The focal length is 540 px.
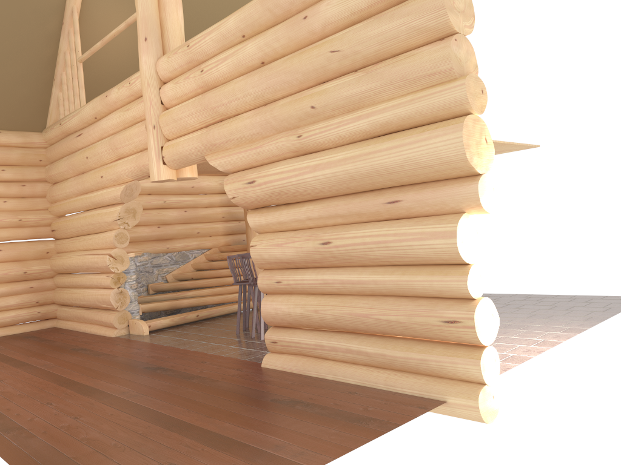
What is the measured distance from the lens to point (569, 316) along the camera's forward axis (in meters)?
7.95

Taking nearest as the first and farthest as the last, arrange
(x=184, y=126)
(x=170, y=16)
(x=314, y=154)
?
(x=314, y=154) < (x=184, y=126) < (x=170, y=16)

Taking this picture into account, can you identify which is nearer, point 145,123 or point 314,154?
point 314,154

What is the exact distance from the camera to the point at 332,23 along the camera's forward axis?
565 centimetres

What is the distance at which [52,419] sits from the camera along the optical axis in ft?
17.1

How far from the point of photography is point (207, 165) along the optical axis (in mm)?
10229

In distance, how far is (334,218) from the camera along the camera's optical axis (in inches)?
229

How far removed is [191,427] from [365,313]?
195cm

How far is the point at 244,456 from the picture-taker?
3.91 metres

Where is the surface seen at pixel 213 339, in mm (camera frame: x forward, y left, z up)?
(8736, 1581, -1739)

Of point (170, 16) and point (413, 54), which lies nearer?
point (413, 54)

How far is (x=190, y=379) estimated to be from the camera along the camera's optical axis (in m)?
6.25

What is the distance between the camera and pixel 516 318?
8.18 meters

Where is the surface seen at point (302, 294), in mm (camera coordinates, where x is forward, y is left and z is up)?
(6216, 88, -718)

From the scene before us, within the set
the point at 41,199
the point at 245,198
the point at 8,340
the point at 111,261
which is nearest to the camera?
the point at 245,198

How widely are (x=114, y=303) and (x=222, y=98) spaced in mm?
4864

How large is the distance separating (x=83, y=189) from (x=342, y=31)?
7.08m

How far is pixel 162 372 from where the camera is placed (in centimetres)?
678

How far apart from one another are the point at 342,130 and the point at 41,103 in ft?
29.4

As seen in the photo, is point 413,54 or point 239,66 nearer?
point 413,54

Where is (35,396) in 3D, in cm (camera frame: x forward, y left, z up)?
(613, 313, -188)

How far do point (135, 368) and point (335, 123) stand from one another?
4190 millimetres

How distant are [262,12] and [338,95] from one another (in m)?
1.71
